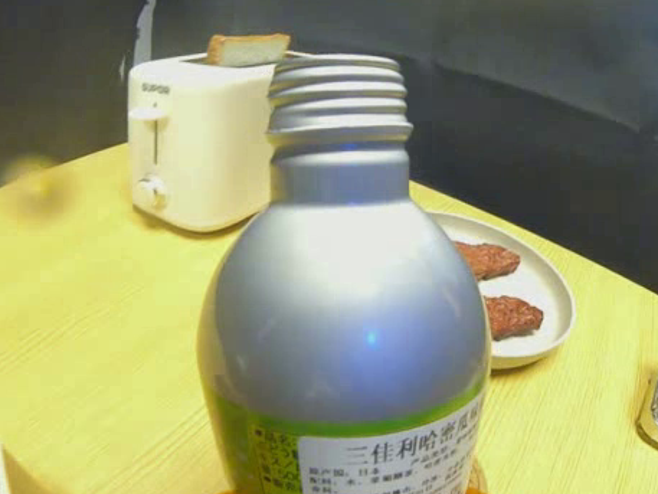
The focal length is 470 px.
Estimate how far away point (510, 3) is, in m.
0.45
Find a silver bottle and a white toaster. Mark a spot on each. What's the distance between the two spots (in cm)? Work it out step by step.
Silver bottle: pixel (343, 324), depth ≈ 7.6 cm
White toaster: pixel (196, 101), depth ≈ 32.3 cm
Offset across the image ≈ 22.9 cm
Depth offset = 32.3 - 7.6 = 24.7 cm
Total distance = √(offset across the image² + depth offset²) = √(22.9² + 24.7²) = 33.7 cm
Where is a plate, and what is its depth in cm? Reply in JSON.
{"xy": [534, 284], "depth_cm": 39.2}
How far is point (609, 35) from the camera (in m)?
0.41
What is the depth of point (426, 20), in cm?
52.5
